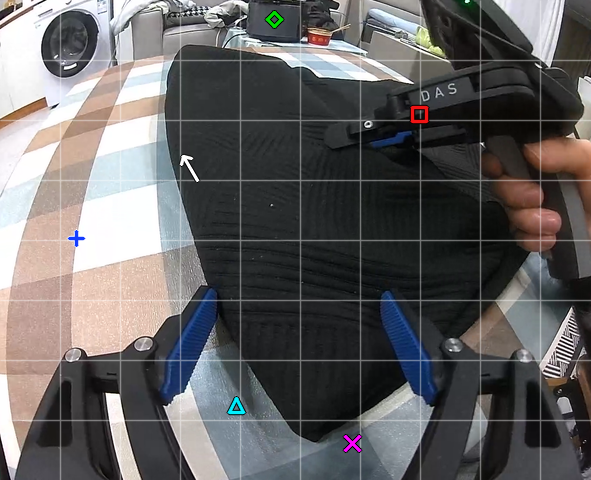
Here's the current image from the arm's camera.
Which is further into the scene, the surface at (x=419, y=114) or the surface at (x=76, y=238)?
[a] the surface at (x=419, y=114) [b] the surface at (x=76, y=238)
b
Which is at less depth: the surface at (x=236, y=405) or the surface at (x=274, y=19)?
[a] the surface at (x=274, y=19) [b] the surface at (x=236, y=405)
b
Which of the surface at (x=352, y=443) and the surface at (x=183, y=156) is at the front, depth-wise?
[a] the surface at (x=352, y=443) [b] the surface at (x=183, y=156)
a
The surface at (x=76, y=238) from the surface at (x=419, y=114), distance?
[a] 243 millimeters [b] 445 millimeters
a
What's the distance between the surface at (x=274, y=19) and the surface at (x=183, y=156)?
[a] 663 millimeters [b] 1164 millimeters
b
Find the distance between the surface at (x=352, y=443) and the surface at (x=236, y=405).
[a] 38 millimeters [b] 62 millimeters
b
